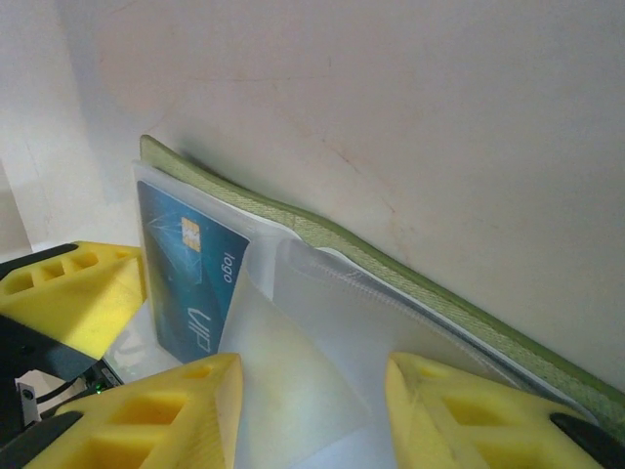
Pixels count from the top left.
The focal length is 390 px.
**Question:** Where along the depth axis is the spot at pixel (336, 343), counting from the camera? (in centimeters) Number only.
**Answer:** 10.7

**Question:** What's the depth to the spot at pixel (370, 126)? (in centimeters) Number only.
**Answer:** 8.6

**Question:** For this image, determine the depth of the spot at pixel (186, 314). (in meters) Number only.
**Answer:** 0.146

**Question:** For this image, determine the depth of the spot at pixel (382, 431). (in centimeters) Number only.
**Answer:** 10.7

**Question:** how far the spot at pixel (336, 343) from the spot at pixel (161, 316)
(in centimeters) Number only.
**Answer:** 9.2

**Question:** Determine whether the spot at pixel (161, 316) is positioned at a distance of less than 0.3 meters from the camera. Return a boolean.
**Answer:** True

